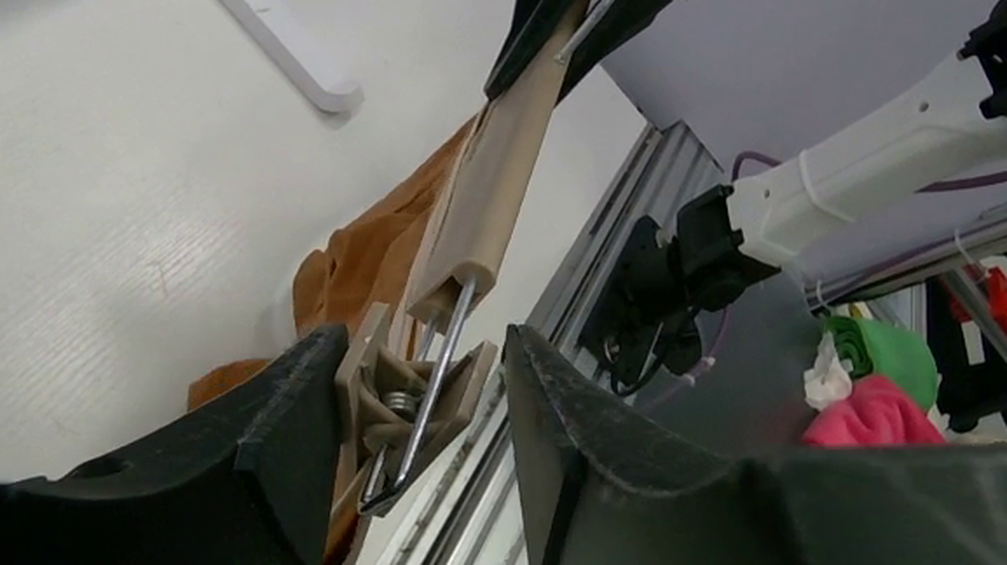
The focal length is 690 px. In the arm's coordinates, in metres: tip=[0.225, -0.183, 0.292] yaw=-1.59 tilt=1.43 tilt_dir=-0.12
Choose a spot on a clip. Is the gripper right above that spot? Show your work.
Clip: at (416, 394)
Going straight down, the gripper lands at: (426, 331)
Offset right in the picture ≈ -0.002 m
Offset up in the picture ≈ -0.014 m
Picture right, in the arm's axes = (cos(yaw), sin(yaw)) = (cos(-1.59), sin(-1.59)) = (-0.019, -1.000)
Picture up, in the arm's axes = (-sin(yaw), cos(yaw)) = (1.000, -0.019)
Move = offset right × picture right + offset up × picture up = -0.002 × (-0.019, -1.000) + (-0.014) × (1.000, -0.019) = (-0.014, 0.002) m
New position = tip + move = (0.225, -0.183) + (-0.014, 0.002) = (0.211, -0.181) m
Length of the move = √((-0.014)² + 0.002²) = 0.014 m
Lined up (within 0.02 m)? 0.014 < 0.02, so yes
